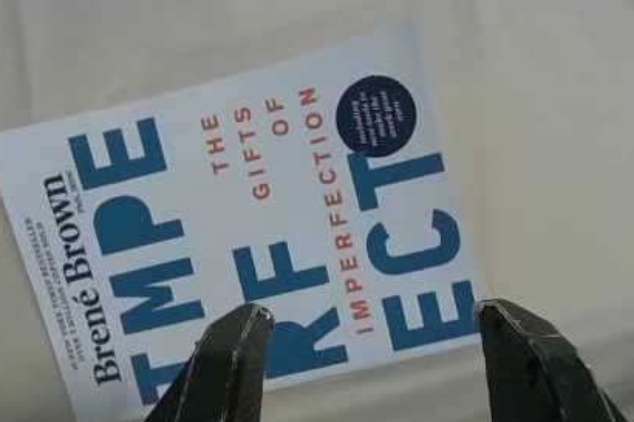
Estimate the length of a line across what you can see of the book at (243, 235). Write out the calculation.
True size ≈ 20.2 cm
Opposite edges: (35, 292), (448, 180)
Apparent size = √((448 - 35)² + (292 - 180)²) = 428 px
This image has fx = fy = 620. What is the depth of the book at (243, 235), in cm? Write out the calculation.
Depth = focal length × true size / apparent size = 620 × 20.2 / 428 = 29.3 cm
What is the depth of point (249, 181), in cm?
29.2
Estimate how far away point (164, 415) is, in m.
0.08
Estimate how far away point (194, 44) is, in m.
0.37
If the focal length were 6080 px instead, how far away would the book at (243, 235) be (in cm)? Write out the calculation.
Depth = focal length × true size / apparent size = 6080 × 20.2 / 428 = 287.0 cm
